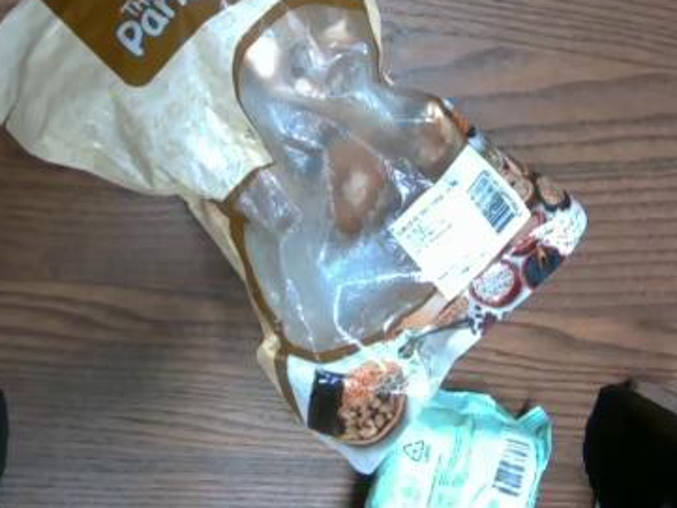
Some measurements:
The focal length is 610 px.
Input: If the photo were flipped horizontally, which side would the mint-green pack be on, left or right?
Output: left
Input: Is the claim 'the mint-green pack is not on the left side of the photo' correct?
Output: yes
